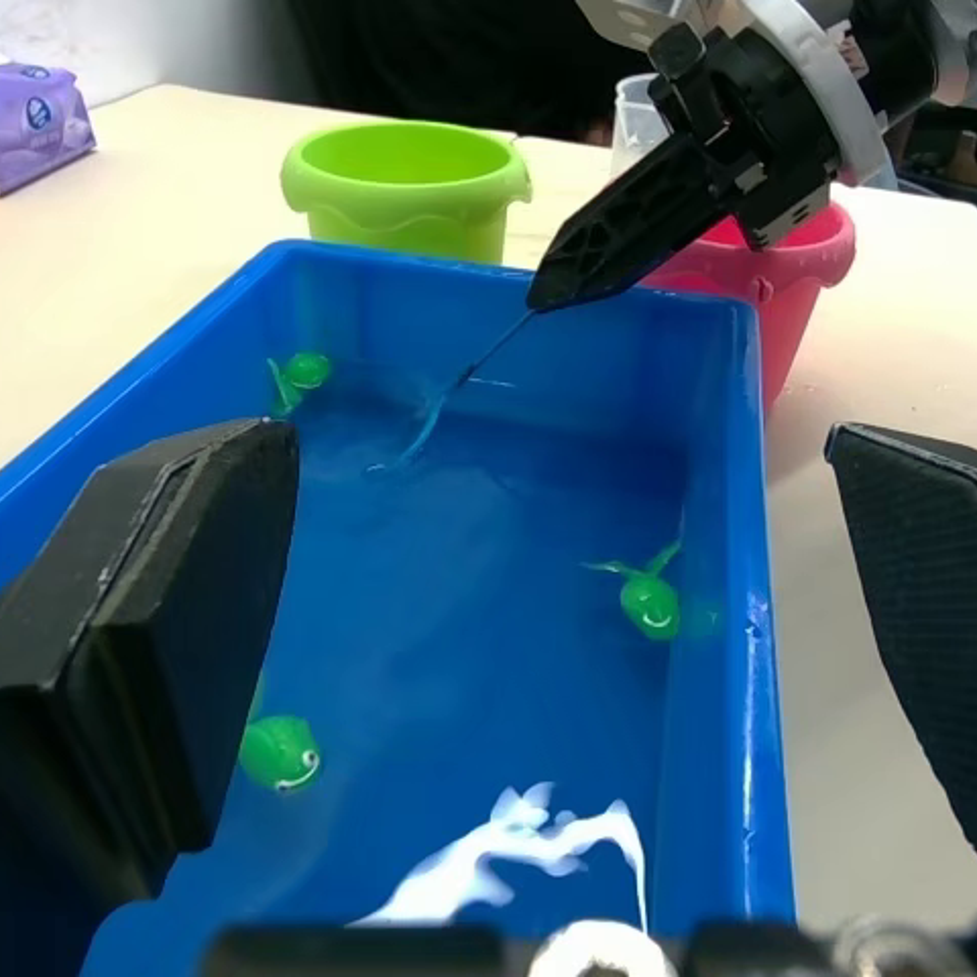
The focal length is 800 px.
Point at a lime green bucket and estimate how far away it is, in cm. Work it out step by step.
Location: (408, 208)
Opposite edges: (284, 169), (522, 201)
Size in the image = √((522 − 284)² + (201 − 169)²) = 240 px
True size ≈ 10.7 cm
Depth = focal length × true size / size in the image = 800 × 10.7 / 240 = 35.7 cm
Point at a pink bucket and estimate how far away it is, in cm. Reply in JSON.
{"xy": [782, 279], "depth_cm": 26.8}
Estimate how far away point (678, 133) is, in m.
0.238
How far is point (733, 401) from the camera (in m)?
0.220
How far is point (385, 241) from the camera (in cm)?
33.9
